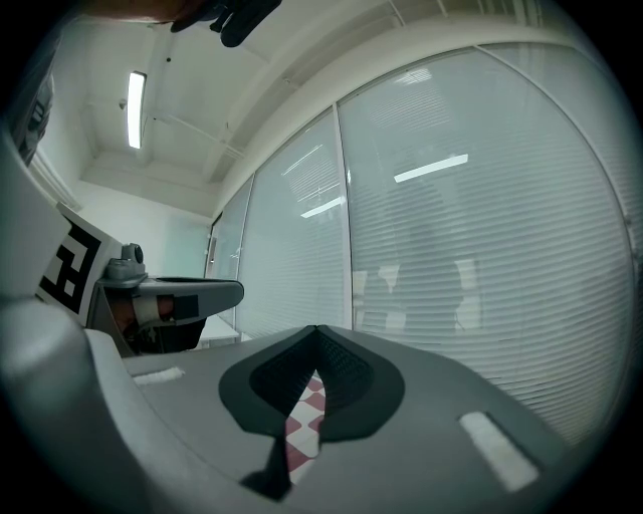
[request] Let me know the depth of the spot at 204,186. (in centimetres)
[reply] Approx. 252.9 cm
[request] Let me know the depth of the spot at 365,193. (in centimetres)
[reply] Approx. 55.1 cm
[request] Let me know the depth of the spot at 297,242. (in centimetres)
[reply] Approx. 75.1 cm
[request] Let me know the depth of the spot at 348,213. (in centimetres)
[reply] Approx. 58.2 cm
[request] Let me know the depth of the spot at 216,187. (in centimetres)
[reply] Approx. 273.1 cm
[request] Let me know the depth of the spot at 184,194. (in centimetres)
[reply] Approx. 221.6 cm
